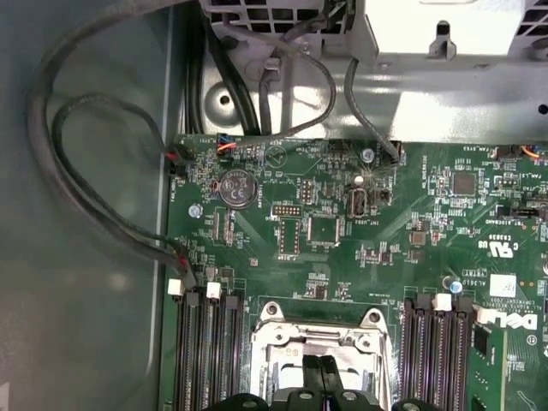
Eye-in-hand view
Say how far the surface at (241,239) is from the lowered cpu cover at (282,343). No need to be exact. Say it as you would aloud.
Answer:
six centimetres
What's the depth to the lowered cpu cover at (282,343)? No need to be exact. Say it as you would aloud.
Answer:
eighteen centimetres
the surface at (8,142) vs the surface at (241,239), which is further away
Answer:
the surface at (241,239)
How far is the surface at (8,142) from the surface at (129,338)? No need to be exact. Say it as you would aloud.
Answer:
eleven centimetres
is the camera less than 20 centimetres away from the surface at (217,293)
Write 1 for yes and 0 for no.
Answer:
1
